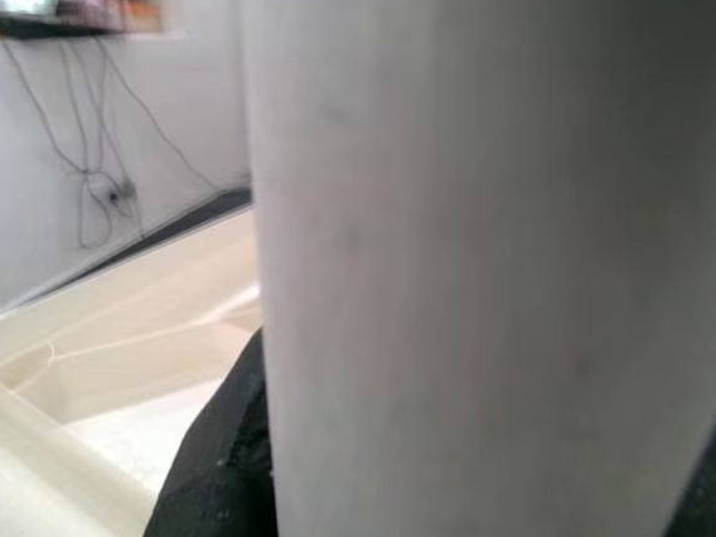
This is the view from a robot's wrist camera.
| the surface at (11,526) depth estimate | 8 in |
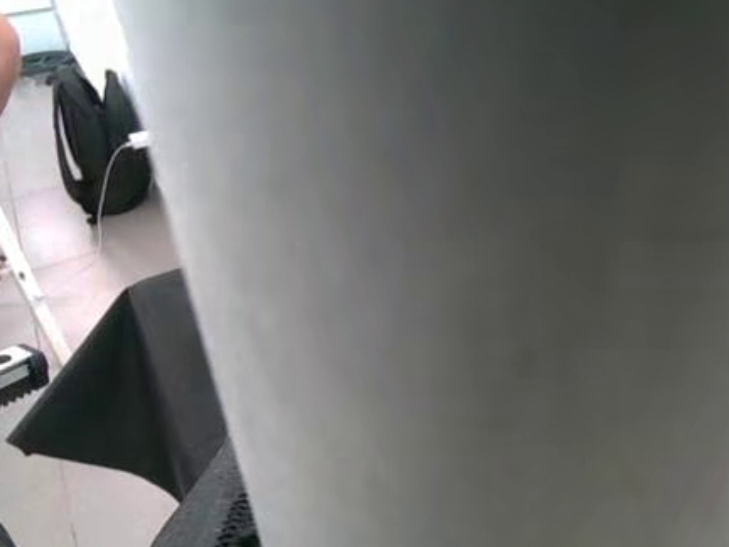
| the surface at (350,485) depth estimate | 2 in |
